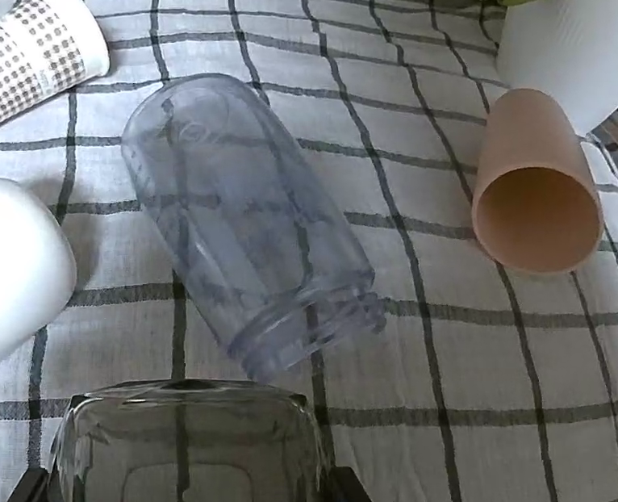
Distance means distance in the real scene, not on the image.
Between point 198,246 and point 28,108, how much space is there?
18.5cm

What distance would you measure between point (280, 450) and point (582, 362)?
0.22m

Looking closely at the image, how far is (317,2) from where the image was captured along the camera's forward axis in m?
0.40

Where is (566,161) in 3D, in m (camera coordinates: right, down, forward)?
(0.133, -0.051, 0.228)

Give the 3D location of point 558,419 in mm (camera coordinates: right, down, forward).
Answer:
(134, 77, 224)

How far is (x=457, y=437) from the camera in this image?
0.676 feet

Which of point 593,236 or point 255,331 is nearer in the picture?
point 255,331

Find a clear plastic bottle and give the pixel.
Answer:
(241, 228)

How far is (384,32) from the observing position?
39.1 centimetres

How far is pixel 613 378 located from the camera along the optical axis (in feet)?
0.81

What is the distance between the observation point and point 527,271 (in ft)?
0.88

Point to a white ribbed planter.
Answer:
[589, 36]

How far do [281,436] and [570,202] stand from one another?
0.780ft

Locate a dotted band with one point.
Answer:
(21, 56)

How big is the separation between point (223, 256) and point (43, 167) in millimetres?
144

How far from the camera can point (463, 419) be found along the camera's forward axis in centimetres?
21.1

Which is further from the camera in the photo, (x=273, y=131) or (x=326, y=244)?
(x=273, y=131)

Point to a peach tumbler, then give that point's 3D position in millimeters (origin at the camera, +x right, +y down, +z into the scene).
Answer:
[536,185], at (147, -47, 294)

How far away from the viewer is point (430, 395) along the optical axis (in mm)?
214

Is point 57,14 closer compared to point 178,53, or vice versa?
point 57,14

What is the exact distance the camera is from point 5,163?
238mm

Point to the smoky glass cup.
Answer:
[189,499]
